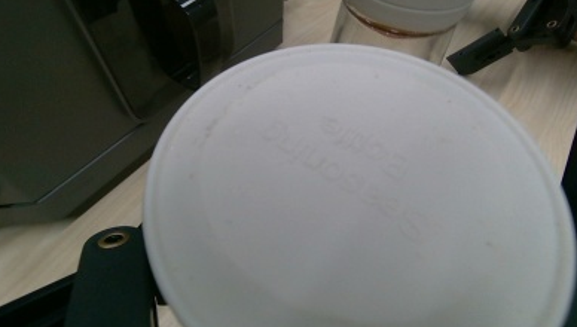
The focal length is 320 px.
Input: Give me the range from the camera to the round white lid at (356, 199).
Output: 7.0 cm
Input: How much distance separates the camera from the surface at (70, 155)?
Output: 16.9 cm
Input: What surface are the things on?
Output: A light wood-grain surface.
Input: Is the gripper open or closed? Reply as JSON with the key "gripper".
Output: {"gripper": "open"}
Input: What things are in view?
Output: A large round white lid, a clear container with a pale lid, a dark boxy object, and black gripper parts.
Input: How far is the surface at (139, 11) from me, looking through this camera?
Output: 16.3 cm
